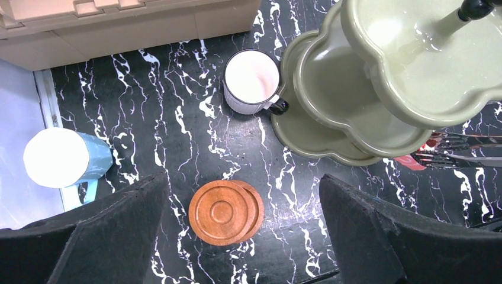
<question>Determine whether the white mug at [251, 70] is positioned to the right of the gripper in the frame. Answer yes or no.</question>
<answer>Yes.</answer>
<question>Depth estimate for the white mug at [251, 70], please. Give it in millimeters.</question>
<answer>Approximately 393 mm.</answer>
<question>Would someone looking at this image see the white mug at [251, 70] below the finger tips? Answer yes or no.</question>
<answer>No.</answer>
